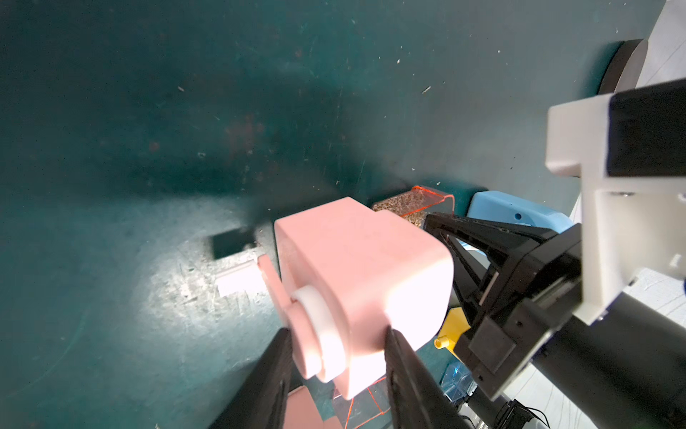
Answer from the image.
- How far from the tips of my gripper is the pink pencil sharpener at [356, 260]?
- 32 mm, roughly.
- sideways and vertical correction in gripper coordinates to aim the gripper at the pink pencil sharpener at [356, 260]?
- You'd move 6 mm right and 28 mm up.
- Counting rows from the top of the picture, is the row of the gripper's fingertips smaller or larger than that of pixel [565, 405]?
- The row number is smaller for the gripper's fingertips.
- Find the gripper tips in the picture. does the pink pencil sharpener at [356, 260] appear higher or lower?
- In the picture, the pink pencil sharpener at [356, 260] appears higher than the gripper tips.
